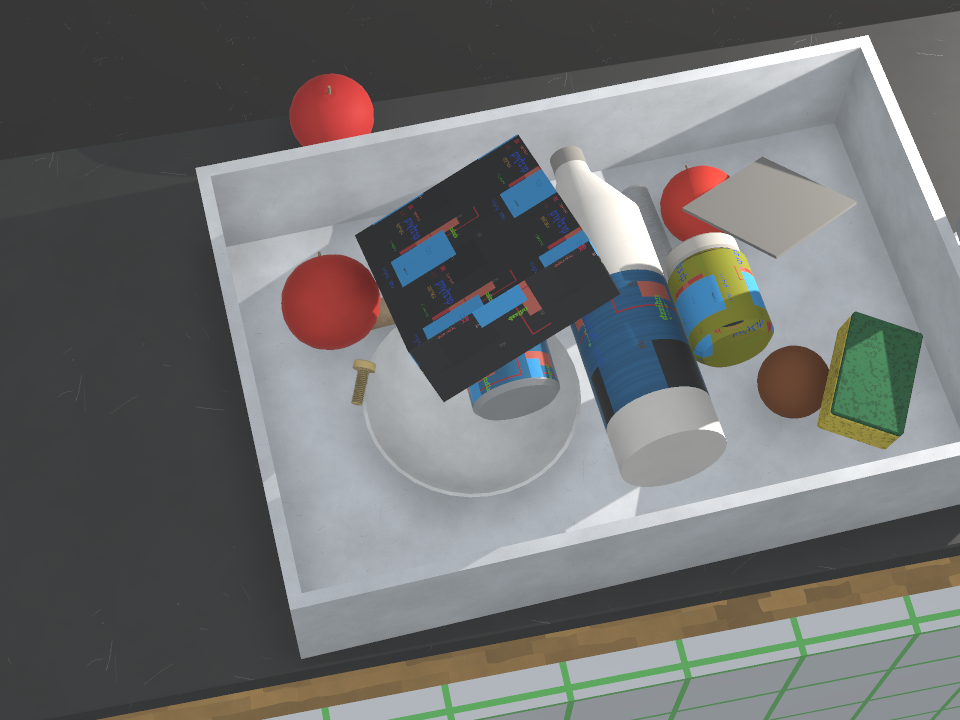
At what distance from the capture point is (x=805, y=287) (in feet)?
5.224

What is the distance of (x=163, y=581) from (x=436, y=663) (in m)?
0.744

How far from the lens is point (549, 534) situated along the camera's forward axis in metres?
1.481

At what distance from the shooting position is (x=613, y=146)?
5.289ft

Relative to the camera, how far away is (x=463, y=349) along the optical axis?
52.79 inches

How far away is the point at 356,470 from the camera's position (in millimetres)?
1503

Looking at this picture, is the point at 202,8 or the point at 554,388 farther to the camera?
the point at 202,8

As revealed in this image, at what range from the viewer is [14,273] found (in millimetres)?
1585

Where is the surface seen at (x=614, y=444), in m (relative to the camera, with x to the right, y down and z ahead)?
(0.107, 0.067, 1.418)

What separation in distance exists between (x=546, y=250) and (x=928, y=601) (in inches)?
20.15

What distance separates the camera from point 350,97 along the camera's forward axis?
5.239ft

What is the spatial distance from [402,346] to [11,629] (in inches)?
15.59

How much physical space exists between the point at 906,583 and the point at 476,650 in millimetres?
540

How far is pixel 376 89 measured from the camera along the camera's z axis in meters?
2.174

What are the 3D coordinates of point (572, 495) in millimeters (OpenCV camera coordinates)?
(78, 114, 1497)

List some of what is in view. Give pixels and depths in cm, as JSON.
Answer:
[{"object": "jar", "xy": [717, 300], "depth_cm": 141.9}, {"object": "bolt", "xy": [361, 379], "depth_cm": 148.4}]

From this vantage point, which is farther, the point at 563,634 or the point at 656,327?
the point at 563,634

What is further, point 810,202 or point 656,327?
point 810,202
